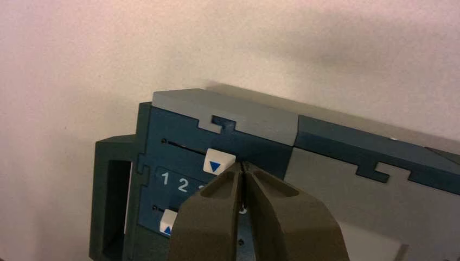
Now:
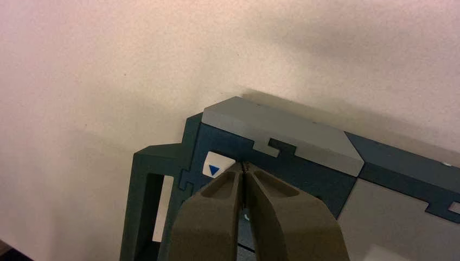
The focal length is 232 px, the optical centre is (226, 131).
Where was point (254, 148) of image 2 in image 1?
[199, 126]
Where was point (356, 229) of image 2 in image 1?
hidden
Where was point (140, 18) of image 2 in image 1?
[111, 22]
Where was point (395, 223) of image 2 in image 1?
[331, 189]
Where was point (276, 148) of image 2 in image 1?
[219, 125]
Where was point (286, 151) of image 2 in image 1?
[227, 126]
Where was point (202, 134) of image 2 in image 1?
[153, 117]
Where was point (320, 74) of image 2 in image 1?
[275, 63]
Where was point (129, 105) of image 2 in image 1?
[104, 105]
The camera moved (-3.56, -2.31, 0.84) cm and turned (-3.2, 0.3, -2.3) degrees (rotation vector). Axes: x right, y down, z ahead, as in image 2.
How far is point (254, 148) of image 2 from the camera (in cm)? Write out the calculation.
Match in image 1: (199, 126)
Lens distortion: small
With the camera's turn undone = (199, 126) rotated by (3.2, -0.3, 2.3) degrees = (198, 112)
Shift in x = 198 − 254 = -56 px
Pixels from centre = 198 − 226 = -28 px
Depth = (focal length × move right − pixels from centre × move ahead) / shift = (232 × (-3.56) − (-28) × 0.84) / (-56) = (-825.92 − (-23.52)) / (-56) = -802.4 / (-56) = 14.3 cm
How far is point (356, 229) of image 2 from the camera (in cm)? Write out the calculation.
Match in image 1: hidden, so can't triangulate
Estimated depth ≈ 13.7 cm
